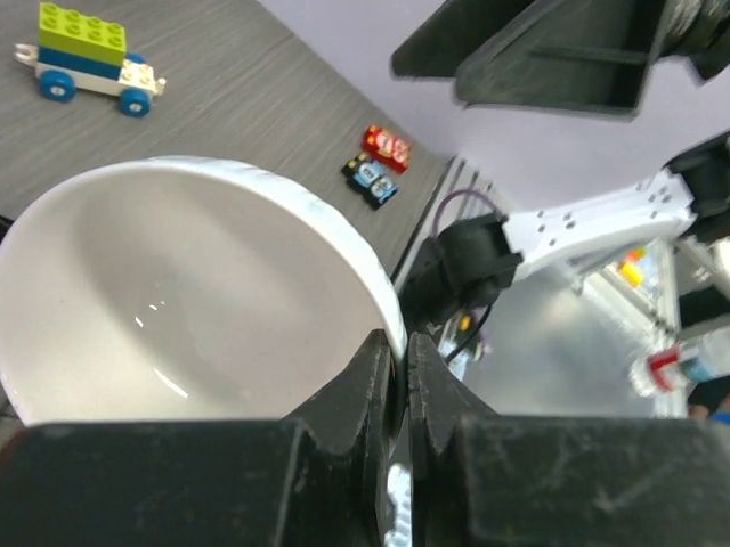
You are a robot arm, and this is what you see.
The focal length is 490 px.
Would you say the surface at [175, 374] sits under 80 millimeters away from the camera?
no

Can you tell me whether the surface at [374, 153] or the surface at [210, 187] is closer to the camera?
the surface at [210, 187]

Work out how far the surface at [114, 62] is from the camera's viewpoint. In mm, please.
474 millimeters

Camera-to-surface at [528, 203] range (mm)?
812 millimeters

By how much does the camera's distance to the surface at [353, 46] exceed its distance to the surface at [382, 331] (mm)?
595 millimeters

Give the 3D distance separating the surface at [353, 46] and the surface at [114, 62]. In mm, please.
359 millimeters

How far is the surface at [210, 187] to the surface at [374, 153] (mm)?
552 millimeters

